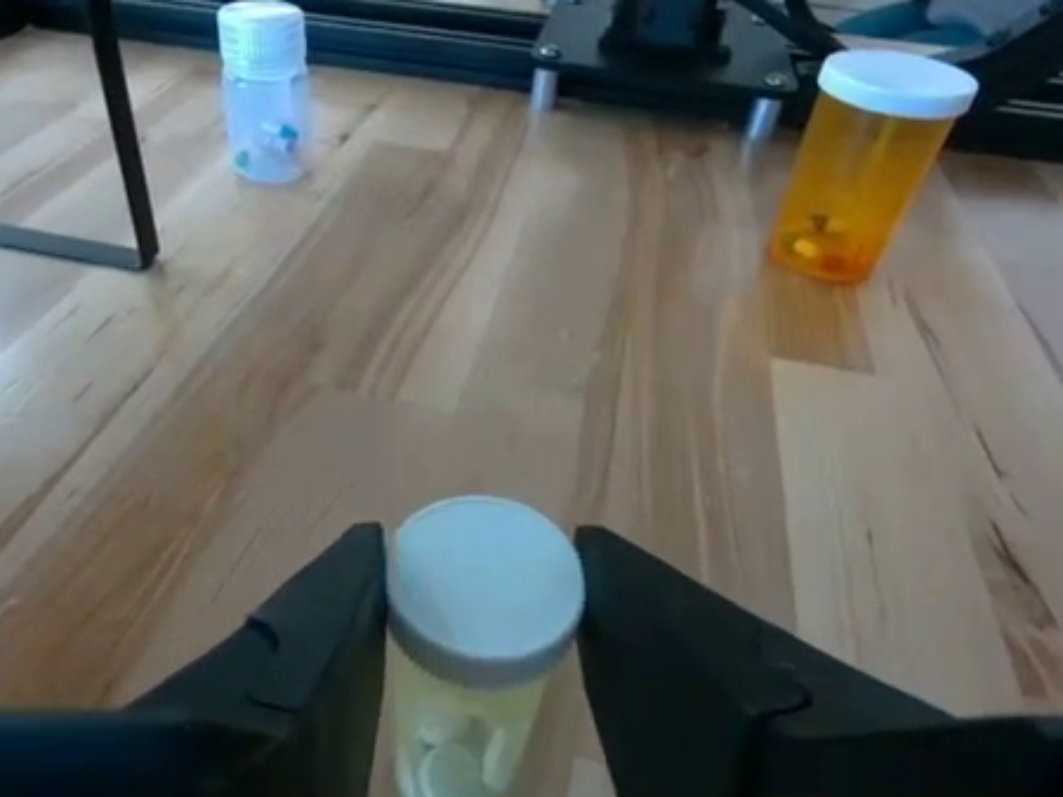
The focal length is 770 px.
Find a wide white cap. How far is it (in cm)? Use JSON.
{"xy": [279, 36], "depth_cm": 28.4}
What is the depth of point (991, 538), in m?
0.187
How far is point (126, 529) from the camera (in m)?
0.179
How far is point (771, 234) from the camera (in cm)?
28.8
